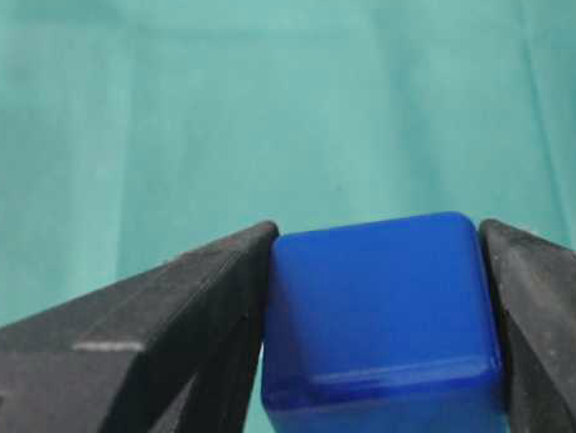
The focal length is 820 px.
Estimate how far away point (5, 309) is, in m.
0.40
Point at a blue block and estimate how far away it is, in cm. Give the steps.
Pixel: (382, 386)
Endpoints: (264, 363), (496, 345)
Apparent size = sqrt((496 - 264)^2 + (363 - 345)^2) = 233 px
Physical size ≈ 3.6 cm
Depth = focal length * physical size / apparent size = 820 * 3.6 / 233 = 12.7 cm
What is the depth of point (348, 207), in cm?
43.8
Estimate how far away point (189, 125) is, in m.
0.45
